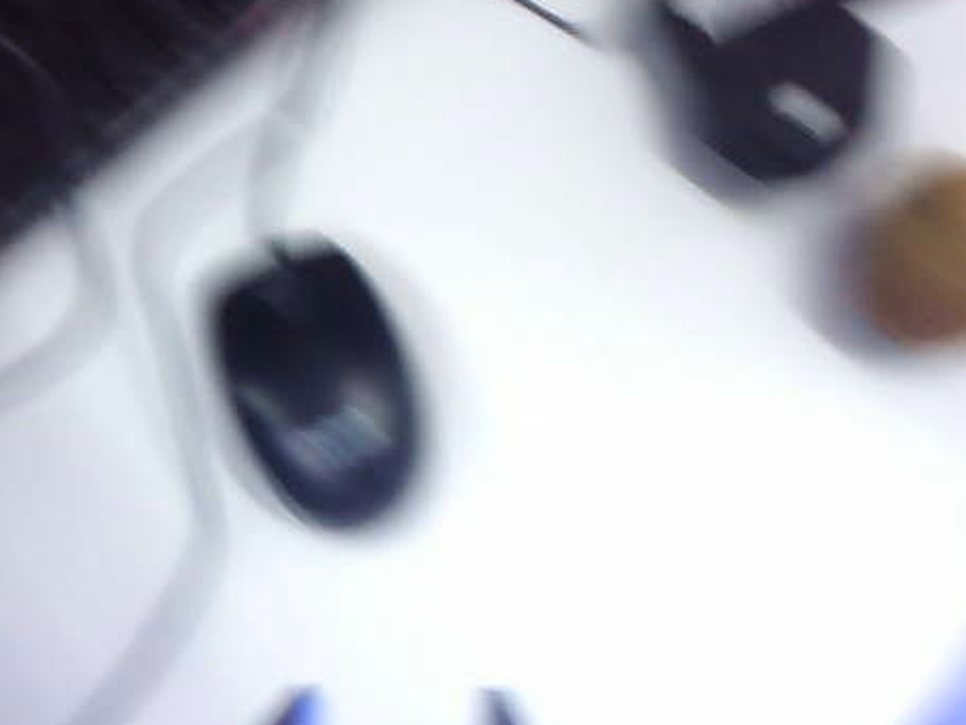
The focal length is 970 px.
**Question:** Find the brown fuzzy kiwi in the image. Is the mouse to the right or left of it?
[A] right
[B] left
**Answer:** [B] left

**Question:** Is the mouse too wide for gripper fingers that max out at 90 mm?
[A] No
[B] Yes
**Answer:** [A] No

